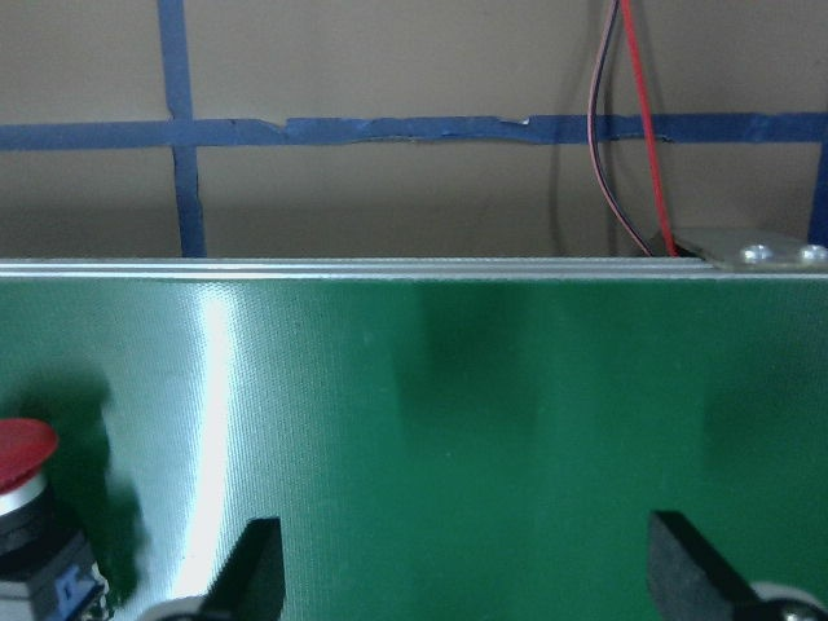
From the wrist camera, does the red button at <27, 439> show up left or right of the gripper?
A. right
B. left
B.
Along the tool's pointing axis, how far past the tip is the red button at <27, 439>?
20mm
